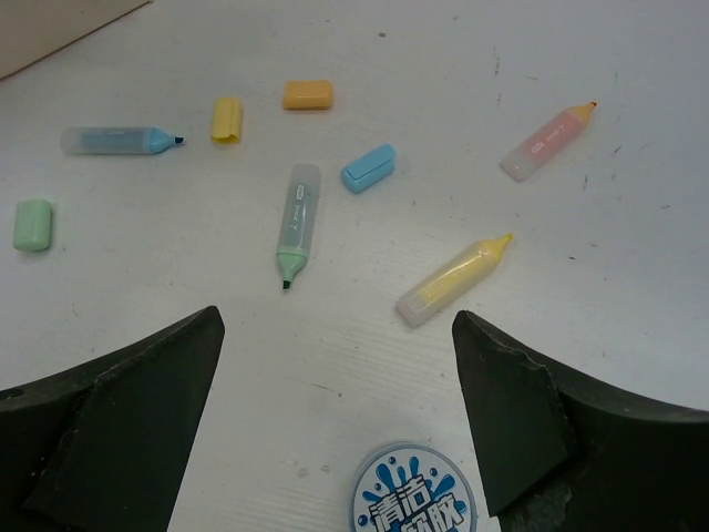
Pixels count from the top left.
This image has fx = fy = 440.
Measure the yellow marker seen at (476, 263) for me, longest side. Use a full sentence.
The true length of the yellow marker seen at (476, 263), not its pixel size, is 10.4 centimetres.
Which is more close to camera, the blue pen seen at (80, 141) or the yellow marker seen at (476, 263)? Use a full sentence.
In the depth comparison of the blue pen seen at (80, 141) and the yellow marker seen at (476, 263), the closer one is the yellow marker.
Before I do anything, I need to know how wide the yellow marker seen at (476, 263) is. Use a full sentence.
To fit around the yellow marker seen at (476, 263), the fingers should spread 2.5 centimetres.
